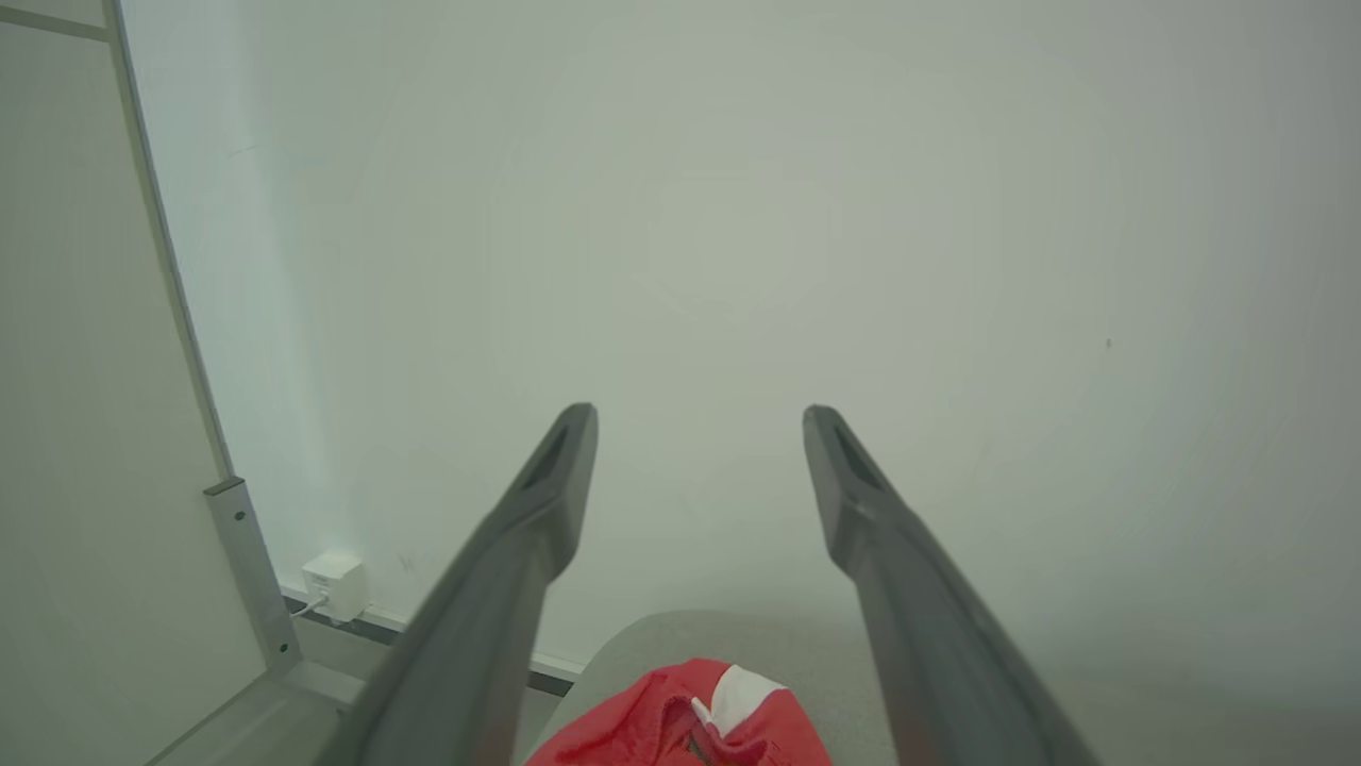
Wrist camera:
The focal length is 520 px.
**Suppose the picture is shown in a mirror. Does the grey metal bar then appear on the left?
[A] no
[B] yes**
[A]

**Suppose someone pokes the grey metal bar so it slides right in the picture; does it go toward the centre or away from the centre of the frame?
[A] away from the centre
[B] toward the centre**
[B]

